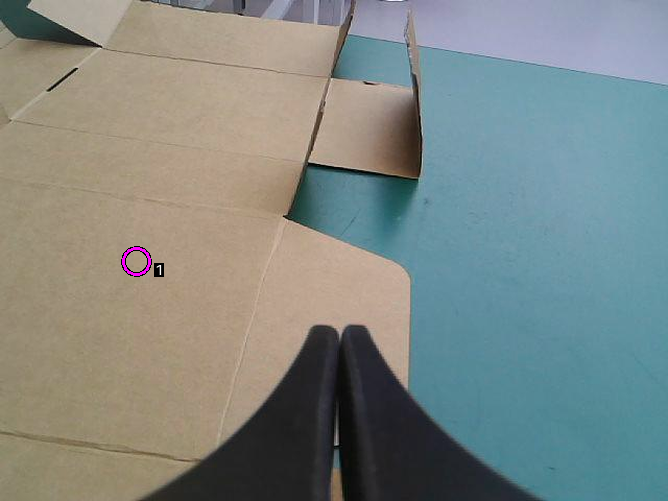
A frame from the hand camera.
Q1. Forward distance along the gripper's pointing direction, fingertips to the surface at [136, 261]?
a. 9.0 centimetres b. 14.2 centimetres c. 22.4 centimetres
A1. c

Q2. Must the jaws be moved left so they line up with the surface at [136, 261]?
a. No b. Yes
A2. b

